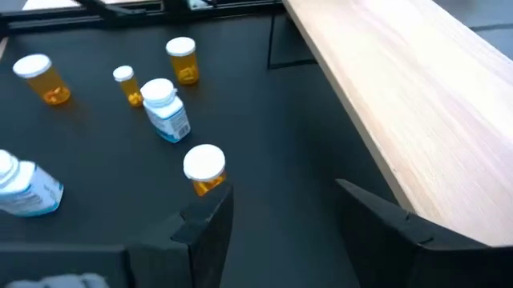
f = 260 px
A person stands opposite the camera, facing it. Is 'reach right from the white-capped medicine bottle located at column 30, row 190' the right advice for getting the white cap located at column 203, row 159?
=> no
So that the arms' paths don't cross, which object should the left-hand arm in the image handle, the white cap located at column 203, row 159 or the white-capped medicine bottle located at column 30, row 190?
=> the white-capped medicine bottle
